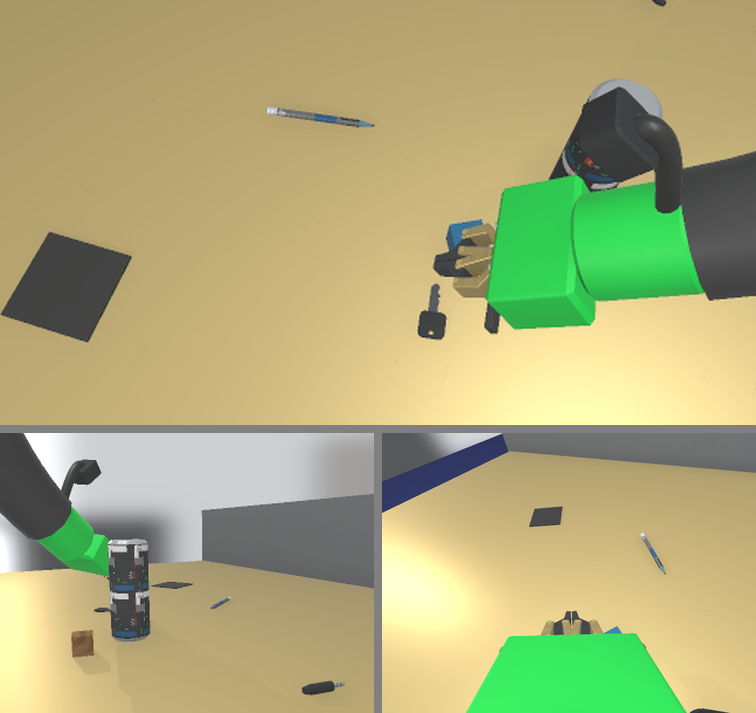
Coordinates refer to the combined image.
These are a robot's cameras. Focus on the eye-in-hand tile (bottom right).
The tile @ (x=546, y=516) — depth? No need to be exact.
Approximately 40 centimetres
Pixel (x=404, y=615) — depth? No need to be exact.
Approximately 27 centimetres
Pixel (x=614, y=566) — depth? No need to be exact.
Approximately 28 centimetres
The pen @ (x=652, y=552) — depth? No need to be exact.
Approximately 28 centimetres
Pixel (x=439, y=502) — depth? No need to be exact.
Approximately 53 centimetres
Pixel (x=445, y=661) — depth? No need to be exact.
Approximately 22 centimetres
